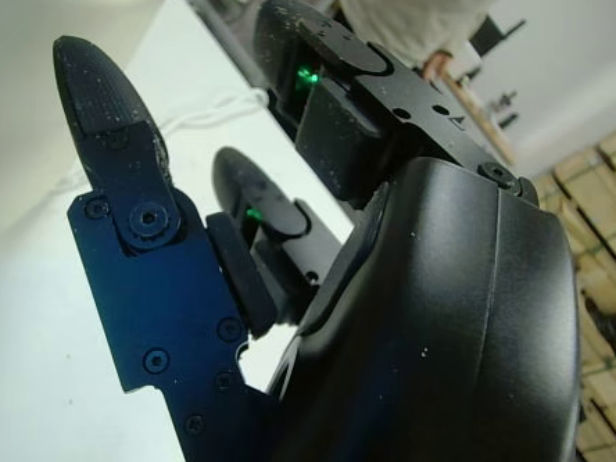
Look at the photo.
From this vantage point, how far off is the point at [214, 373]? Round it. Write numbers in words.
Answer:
seven centimetres
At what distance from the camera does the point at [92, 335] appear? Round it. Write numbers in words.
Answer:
twenty-four centimetres
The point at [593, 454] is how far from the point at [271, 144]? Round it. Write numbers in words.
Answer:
three hundred fifty-three centimetres
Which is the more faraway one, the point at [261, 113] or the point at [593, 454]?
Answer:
the point at [593, 454]
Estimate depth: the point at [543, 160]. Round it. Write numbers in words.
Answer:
three hundred nine centimetres
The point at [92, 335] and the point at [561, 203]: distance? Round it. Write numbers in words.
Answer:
two hundred ninety-five centimetres
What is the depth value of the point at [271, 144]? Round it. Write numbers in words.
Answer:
fifty-four centimetres
